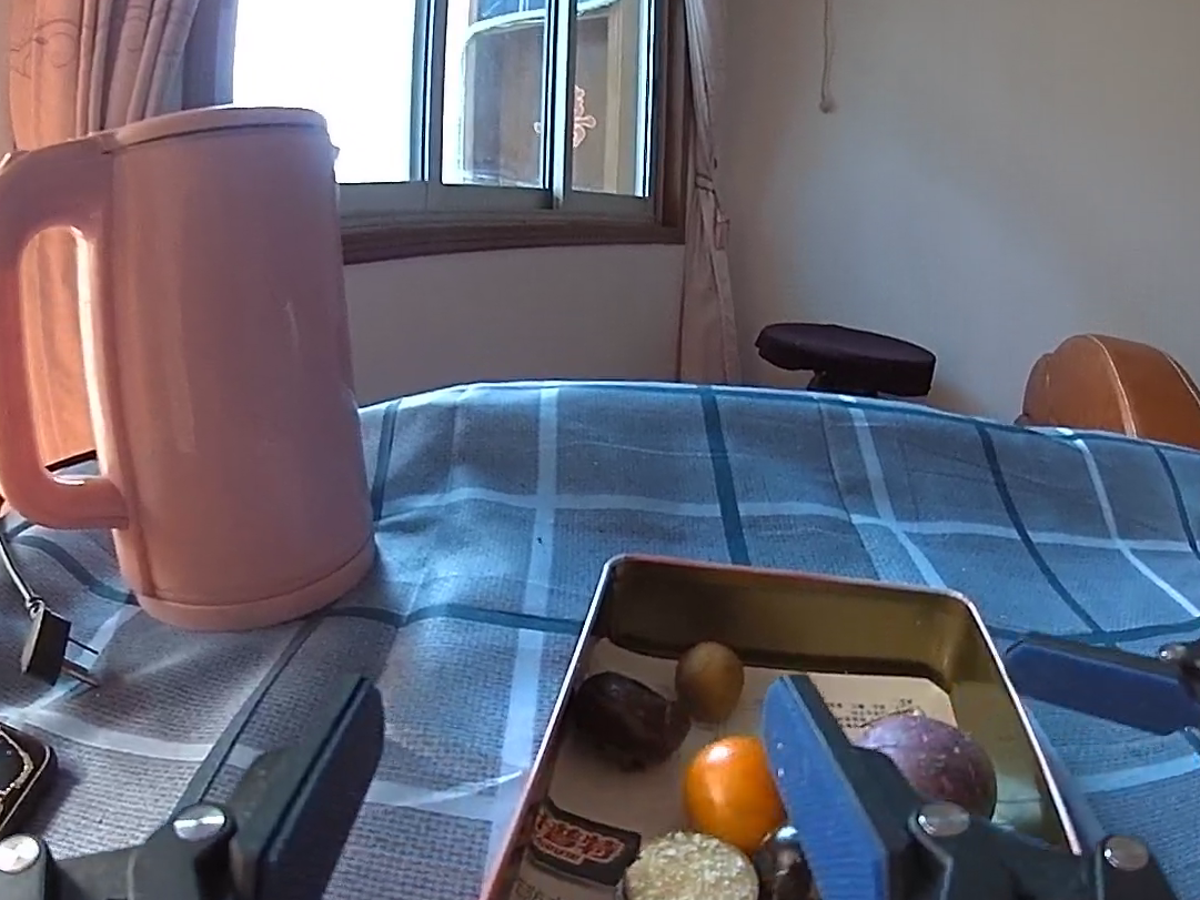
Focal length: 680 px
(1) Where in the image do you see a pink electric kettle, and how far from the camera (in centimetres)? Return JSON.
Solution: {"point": [191, 373], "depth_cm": 24.9}
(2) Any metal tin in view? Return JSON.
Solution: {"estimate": true}
